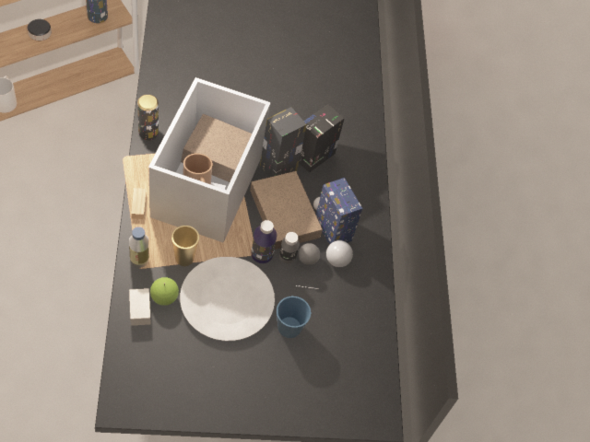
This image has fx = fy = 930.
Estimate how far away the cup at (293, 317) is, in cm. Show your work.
Actual size ≈ 9.6 cm
Edges: (293, 296), (293, 337)
Apparent size = 337 - 296 = 41 px
Depth = focal length × actual size / apparent size = 930 × 9.6 / 41 = 217.8 cm
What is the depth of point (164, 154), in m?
2.259
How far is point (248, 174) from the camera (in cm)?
238.2
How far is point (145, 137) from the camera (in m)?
2.486
